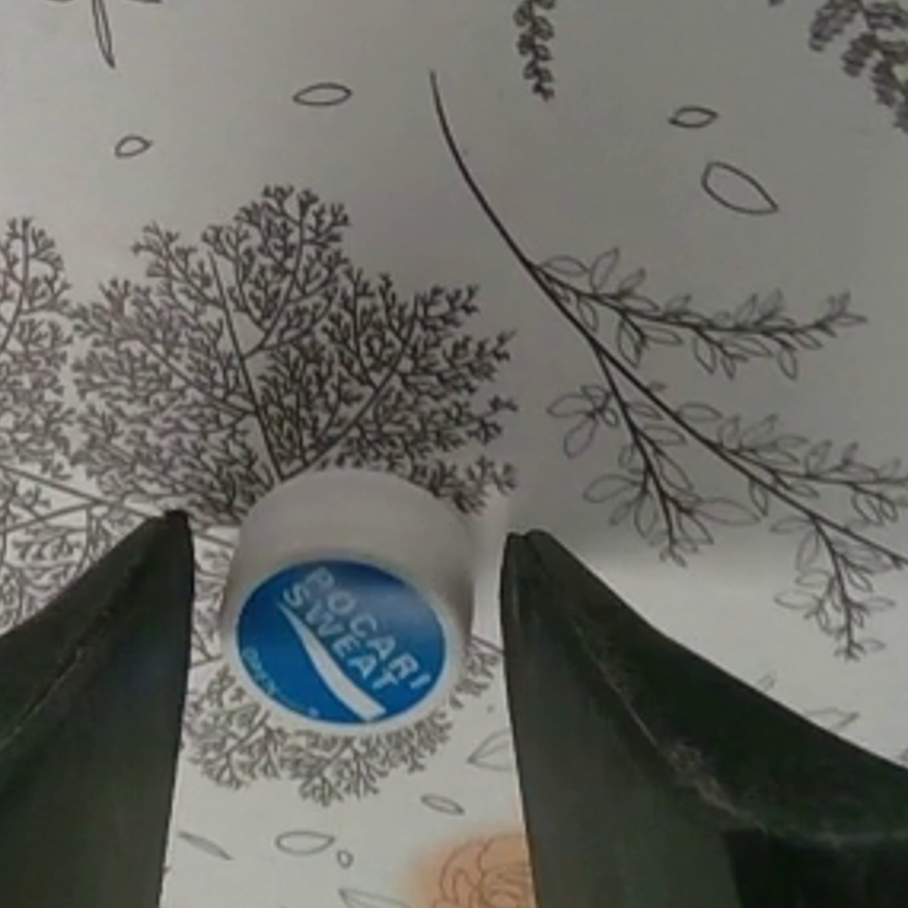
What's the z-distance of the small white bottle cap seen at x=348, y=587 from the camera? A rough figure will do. 0.14 m
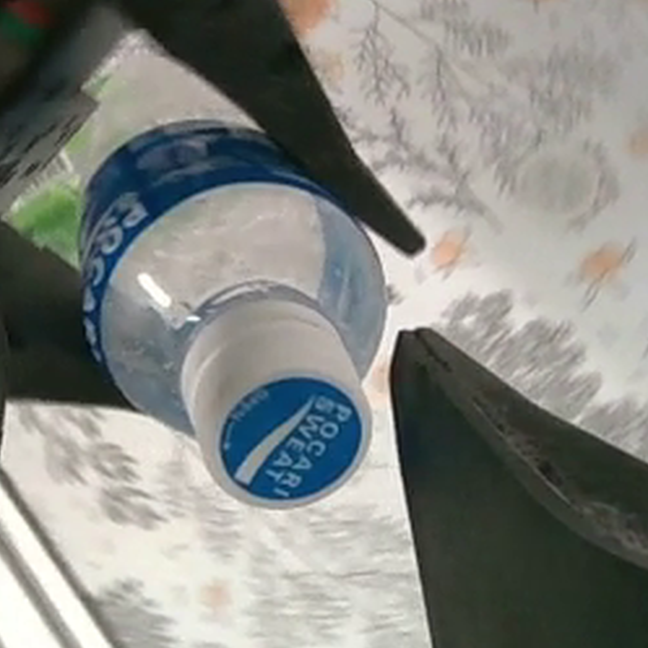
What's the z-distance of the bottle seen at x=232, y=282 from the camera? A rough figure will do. 0.19 m
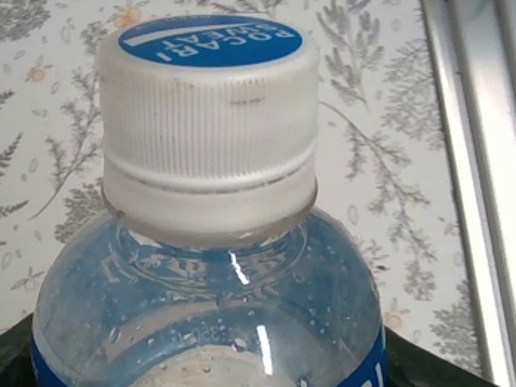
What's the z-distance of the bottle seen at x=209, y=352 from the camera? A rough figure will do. 0.08 m
